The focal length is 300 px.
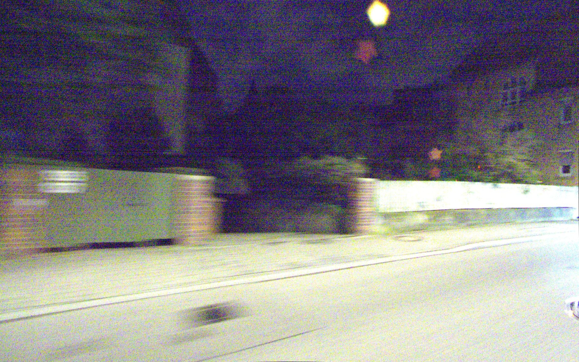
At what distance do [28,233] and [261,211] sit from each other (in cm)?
1128

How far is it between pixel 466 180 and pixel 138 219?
10.7m

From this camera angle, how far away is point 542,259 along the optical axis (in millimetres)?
6366

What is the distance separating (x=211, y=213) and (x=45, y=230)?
3.20 m

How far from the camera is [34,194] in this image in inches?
217

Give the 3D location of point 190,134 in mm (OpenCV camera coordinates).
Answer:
(-7451, -3416, 21905)

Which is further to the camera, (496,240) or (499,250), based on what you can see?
(496,240)

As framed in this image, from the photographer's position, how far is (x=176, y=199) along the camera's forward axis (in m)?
6.49

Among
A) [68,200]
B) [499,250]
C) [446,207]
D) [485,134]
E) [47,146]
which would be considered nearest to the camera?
[68,200]

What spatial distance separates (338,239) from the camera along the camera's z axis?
25.7ft

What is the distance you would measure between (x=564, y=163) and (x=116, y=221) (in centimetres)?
2312

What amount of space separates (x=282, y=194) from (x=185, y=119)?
37.9 feet

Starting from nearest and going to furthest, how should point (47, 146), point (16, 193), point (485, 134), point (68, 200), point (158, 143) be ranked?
point (16, 193) → point (68, 200) → point (485, 134) → point (158, 143) → point (47, 146)

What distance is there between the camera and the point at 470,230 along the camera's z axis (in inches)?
368

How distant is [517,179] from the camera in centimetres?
1324

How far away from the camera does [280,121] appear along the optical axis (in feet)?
51.7

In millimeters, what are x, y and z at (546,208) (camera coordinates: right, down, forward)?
(11393, 1072, 13276)

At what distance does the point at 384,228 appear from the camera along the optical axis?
8.91 m

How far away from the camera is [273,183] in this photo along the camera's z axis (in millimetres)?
15051

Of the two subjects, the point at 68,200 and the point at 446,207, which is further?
the point at 446,207

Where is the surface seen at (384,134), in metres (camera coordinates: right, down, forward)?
(13.01, -6.48, 41.48)

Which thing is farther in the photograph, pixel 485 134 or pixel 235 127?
pixel 235 127

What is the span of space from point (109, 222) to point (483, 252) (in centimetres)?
821
